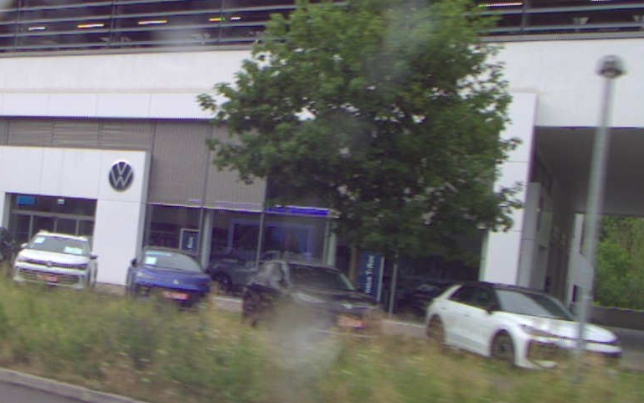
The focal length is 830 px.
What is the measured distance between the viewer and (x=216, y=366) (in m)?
8.92

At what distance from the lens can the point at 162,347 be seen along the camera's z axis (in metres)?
9.81

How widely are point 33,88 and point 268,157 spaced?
1927 cm

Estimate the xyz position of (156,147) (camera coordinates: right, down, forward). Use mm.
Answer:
(-6111, -1978, 30269)

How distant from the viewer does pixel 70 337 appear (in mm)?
9492

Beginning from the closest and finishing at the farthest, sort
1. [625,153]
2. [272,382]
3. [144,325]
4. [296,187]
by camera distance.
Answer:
[272,382], [144,325], [296,187], [625,153]

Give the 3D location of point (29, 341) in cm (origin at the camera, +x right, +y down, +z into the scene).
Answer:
(-362, 166, 975)

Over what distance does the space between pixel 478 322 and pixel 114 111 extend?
62.0 feet

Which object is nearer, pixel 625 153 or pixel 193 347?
pixel 193 347

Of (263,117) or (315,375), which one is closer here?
(315,375)

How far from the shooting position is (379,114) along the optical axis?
16996 millimetres

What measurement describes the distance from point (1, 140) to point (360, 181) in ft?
67.2

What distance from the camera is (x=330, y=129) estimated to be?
1711cm

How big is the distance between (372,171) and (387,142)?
696 millimetres

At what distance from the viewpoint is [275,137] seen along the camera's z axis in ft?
58.6

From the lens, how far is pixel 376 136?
17711 mm

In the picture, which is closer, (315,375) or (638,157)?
(315,375)

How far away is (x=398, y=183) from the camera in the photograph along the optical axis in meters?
18.7

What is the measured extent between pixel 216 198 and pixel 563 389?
21193mm

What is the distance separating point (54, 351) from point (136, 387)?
1.18 metres

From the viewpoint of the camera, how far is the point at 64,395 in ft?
28.4

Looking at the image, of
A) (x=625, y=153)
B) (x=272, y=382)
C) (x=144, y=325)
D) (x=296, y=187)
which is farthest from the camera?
(x=625, y=153)

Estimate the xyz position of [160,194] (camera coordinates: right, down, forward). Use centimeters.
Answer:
(-592, -27, 2997)
